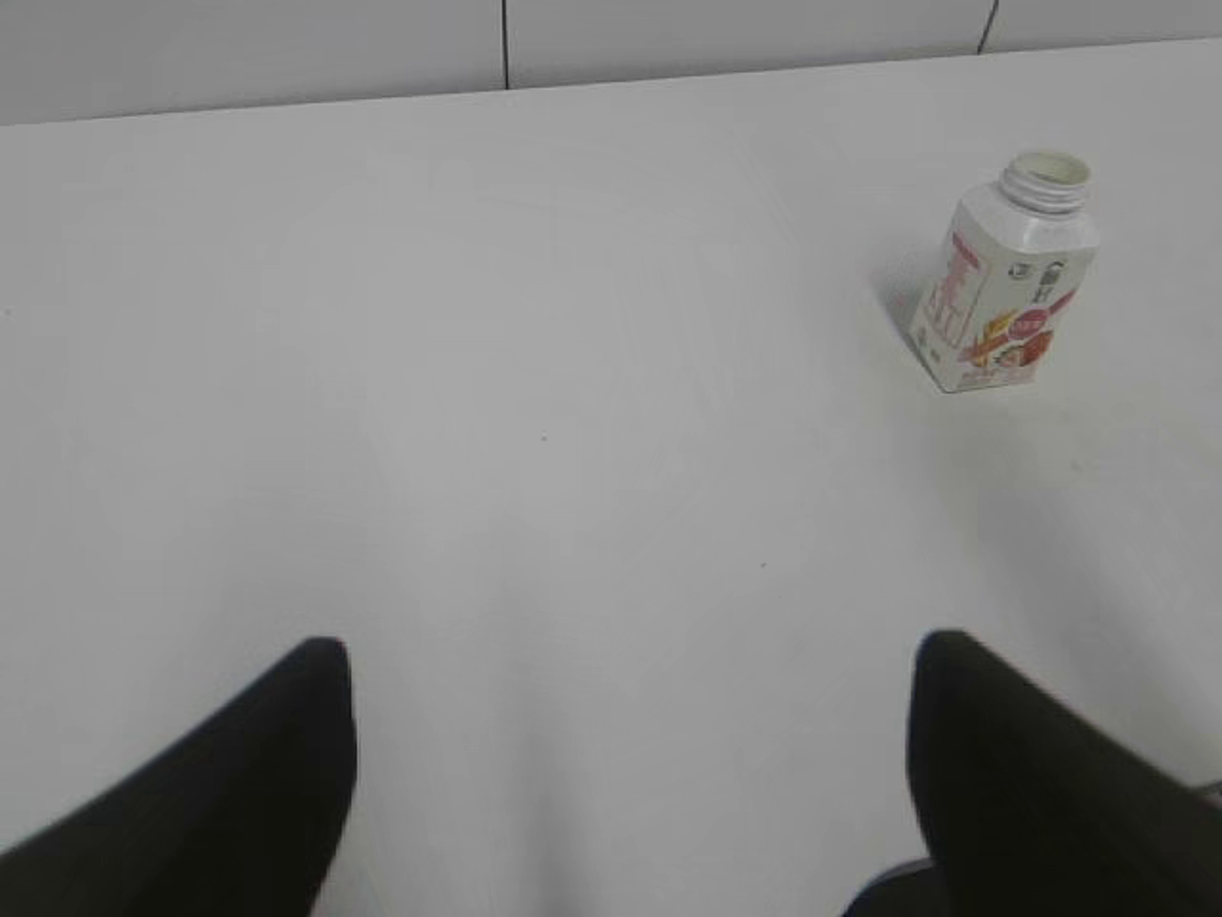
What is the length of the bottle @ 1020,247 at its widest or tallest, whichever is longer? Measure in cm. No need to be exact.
13 cm

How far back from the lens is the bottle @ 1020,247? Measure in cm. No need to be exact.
41 cm

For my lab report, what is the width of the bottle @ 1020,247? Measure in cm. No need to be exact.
6 cm

